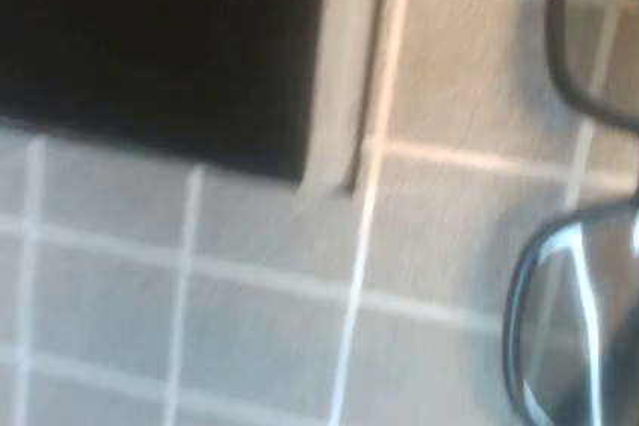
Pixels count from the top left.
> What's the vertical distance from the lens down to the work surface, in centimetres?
22
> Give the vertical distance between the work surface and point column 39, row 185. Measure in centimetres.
0
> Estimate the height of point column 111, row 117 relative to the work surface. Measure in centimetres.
4
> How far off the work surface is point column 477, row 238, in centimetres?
0
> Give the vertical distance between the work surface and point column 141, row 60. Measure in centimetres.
4
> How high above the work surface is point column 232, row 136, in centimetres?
4
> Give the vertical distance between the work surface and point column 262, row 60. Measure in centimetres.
4
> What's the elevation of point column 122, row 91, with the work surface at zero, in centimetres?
4
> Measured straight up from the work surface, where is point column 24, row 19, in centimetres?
3
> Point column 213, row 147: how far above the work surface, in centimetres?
4
